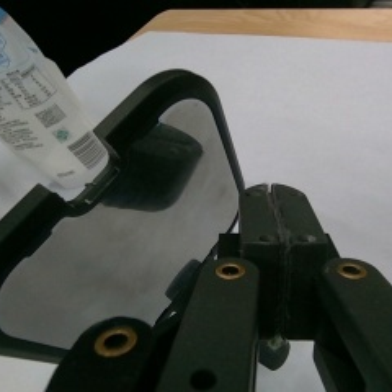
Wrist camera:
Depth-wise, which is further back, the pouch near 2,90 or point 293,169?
The pouch near 2,90 is deeper.
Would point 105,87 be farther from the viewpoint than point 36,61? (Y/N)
Y
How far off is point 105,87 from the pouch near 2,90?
Roughly 8.0 in in a straight line.
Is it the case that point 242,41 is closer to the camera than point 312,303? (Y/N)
N
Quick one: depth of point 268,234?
Estimated at 3.2 in.
